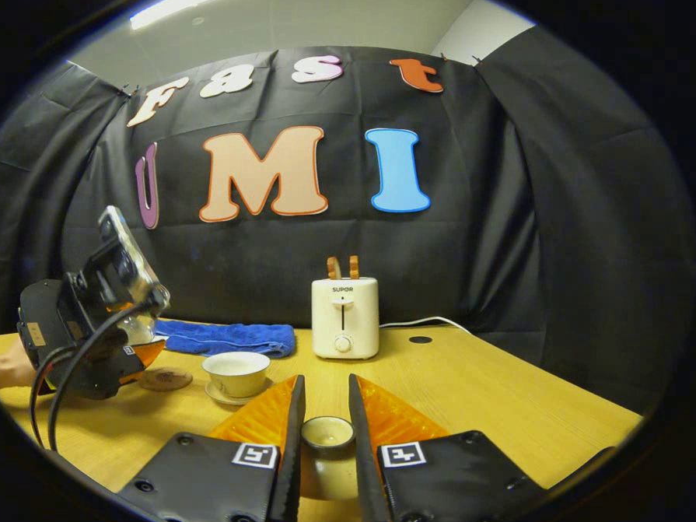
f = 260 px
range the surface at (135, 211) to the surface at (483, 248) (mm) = 1183
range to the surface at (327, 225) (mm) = 667
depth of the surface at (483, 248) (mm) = 640
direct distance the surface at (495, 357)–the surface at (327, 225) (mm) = 544
